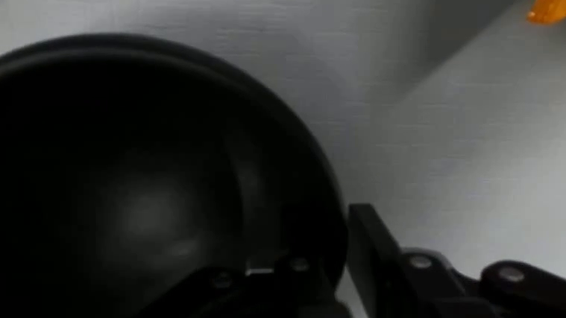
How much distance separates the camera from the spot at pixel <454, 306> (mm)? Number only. 102
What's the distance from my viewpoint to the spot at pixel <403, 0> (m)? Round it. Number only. 0.18
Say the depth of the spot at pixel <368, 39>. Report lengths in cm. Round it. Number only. 19
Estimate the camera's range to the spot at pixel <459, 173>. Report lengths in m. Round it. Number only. 0.22
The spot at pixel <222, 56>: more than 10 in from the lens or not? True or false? false
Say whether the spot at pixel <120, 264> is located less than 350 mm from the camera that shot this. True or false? true
